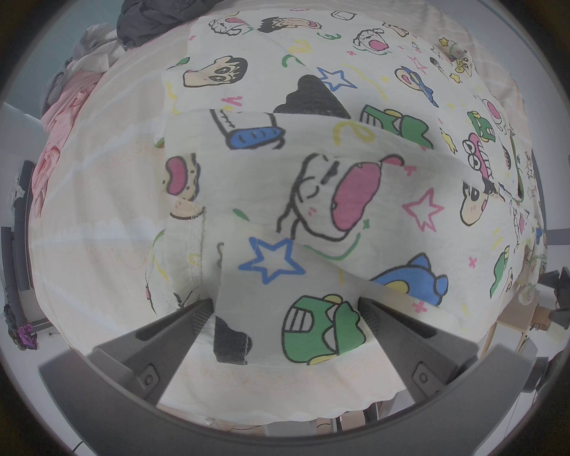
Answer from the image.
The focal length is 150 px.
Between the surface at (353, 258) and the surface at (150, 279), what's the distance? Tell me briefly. Straight line: 4.5 in.
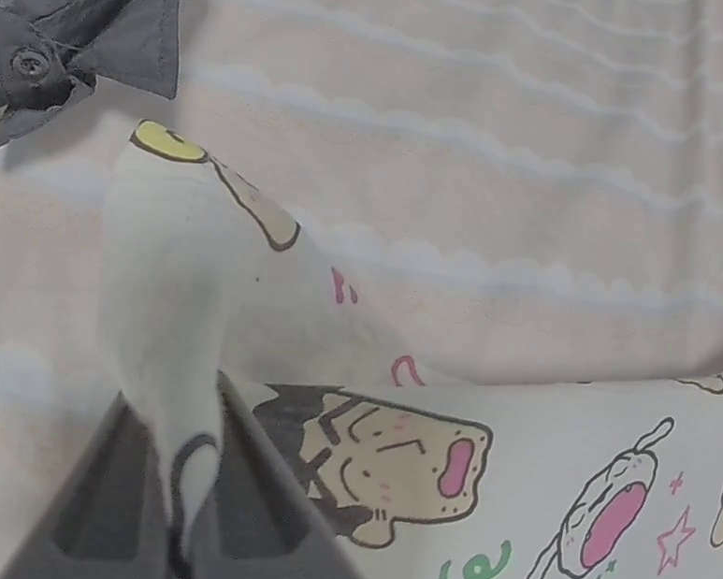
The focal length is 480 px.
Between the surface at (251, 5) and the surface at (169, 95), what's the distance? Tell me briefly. Straight line: 5.6 in.
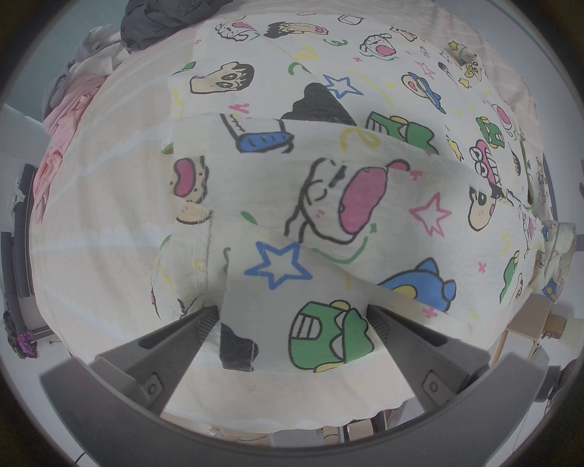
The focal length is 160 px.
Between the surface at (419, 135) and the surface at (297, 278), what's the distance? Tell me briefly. Straight line: 4.5 in.
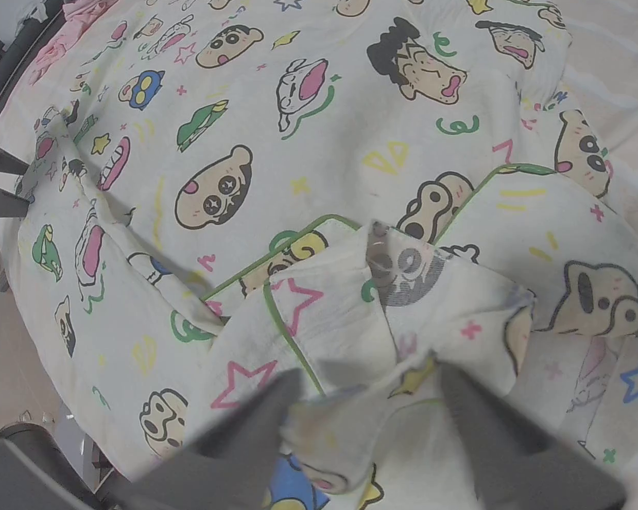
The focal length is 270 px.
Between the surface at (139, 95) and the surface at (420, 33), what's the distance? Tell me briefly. Straight line: 9.4 in.
